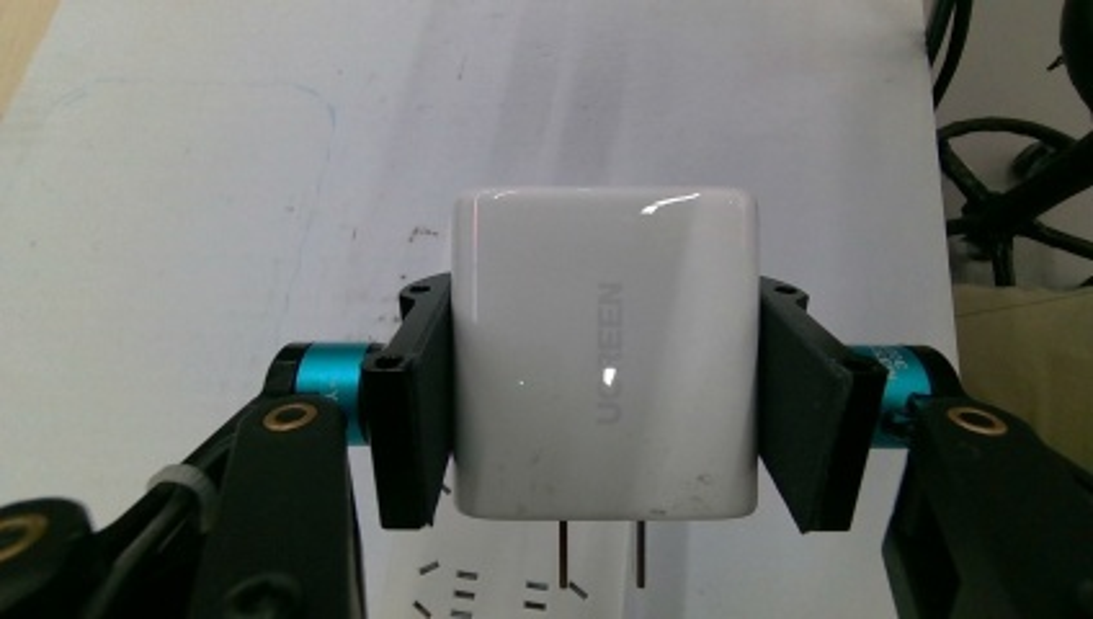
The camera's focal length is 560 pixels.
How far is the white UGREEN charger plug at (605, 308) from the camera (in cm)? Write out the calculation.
Real size ≈ 4.4 cm
Endpoints: (605, 189), (605, 519)
Apparent size = 519 - 189 = 330 px
Distance = focal length × real size / apparent size = 560 × 4.4 / 330 = 7.5 cm
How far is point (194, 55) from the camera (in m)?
0.319
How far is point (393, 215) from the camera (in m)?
0.276
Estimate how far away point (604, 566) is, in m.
0.194
